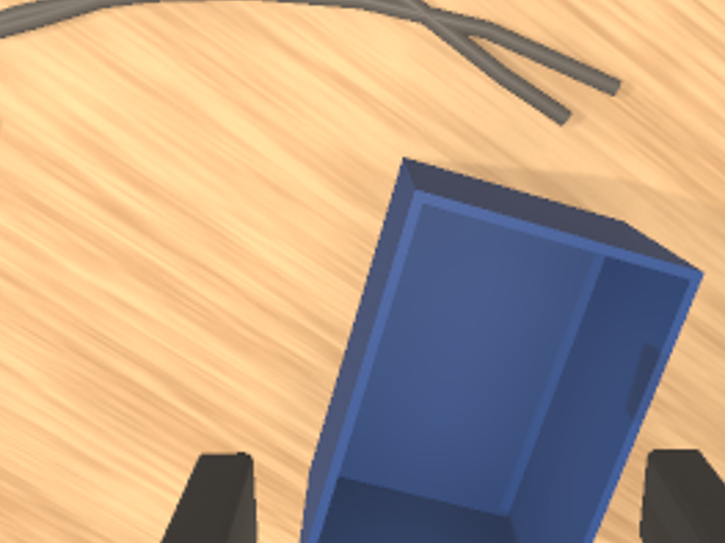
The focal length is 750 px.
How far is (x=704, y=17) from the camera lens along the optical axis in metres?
0.228

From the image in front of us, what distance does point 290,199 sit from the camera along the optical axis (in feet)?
0.803

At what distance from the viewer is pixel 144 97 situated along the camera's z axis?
0.236 metres

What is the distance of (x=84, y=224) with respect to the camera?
0.811ft

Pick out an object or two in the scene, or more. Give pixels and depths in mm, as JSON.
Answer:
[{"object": "bin", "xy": [486, 403], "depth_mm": 262}]

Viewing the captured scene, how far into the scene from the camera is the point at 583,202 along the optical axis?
245mm

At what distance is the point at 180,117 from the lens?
0.779 feet

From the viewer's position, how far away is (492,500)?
27.2cm

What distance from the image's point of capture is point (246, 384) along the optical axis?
0.263 meters
